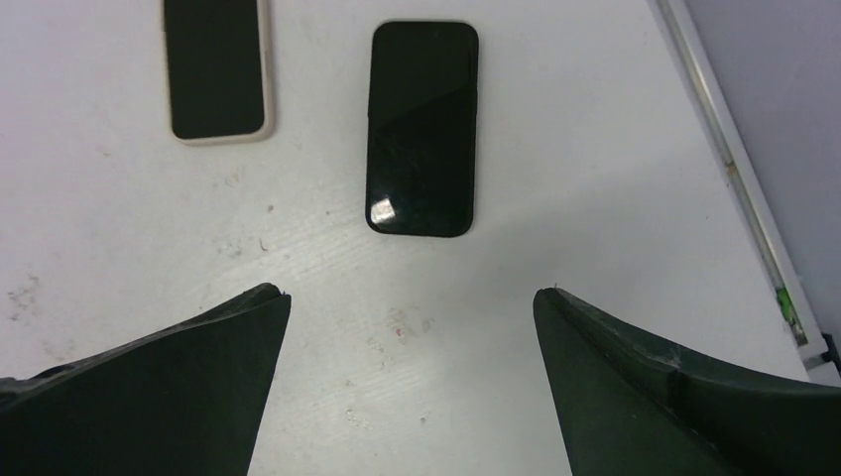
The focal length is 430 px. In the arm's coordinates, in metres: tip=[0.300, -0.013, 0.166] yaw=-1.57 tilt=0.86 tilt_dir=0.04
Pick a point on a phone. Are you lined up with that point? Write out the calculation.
Phone: pixel (424, 52)
Where the gripper would land if lowered straight down: (422, 258)
Gap right in the image ≈ 0.002 m
Gap up in the image ≈ 0.146 m
Image right, in the arm's axes = (cos(yaw), sin(yaw)) = (cos(-1.57), sin(-1.57)) = (0.001, -1.000)
Image up, in the arm's axes = (-sin(yaw), cos(yaw)) = (1.000, 0.001)
Move = gap right × image right + gap up × image up = 0.002 × (0.001, -1.000) + 0.146 × (1.000, 0.001) = (0.146, -0.002) m
Goal = tip + move = (0.300, -0.013) + (0.146, -0.002) = (0.446, -0.015) m
Distance to move = √(0.146² + (-0.002)²) = 0.146 m
Lined up (within 0.02 m)? 0.146 ≥ 0.02, so no
